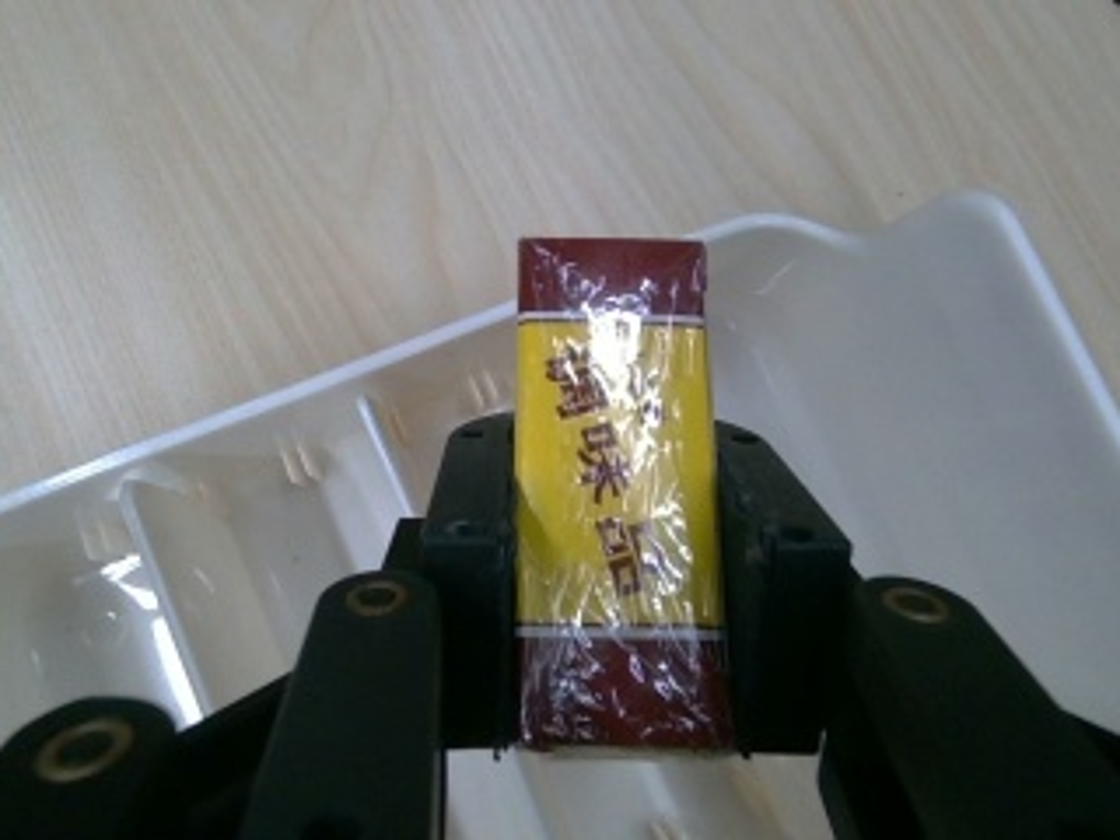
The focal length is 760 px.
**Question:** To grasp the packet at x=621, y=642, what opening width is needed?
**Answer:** ~2.2 cm.

